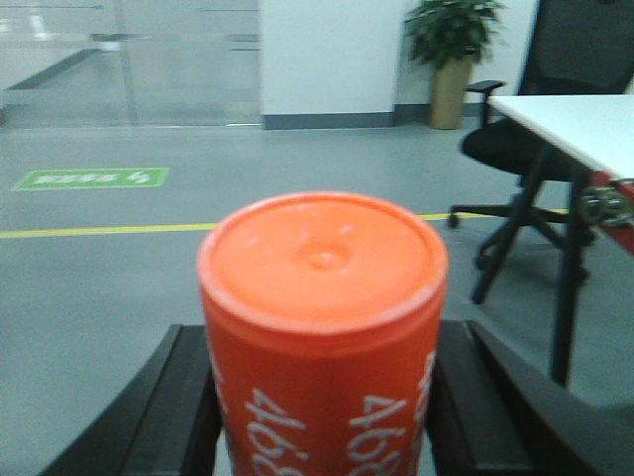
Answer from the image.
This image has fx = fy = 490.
Prompt: Tell me the distance between the camera and the silver bolt near [606, 207]. Measure in feet.
Response: The silver bolt near [606, 207] sits about 2.5ft away.

Prompt: Calculate the distance from the orange capacitor near [323, 298] to the silver bolt near [606, 207]. Measure in feet.
Response: Around 2.7ft, point to point.

Prompt: What's the distance from my viewpoint to the spot at [558, 52] in feet?
Response: Somewhere near 6.2ft.

Prompt: From where this photo was taken, how far away is the spot at [501, 108] in feet?
Response: I'd estimate 4.7ft.

Prompt: What's the distance to the spot at [537, 354] from the camera position in feet?
Response: Looks like 5.1ft.

Prompt: Is the orange capacitor near [323, 298] more distant from the camera than 0.44ft?
Response: no

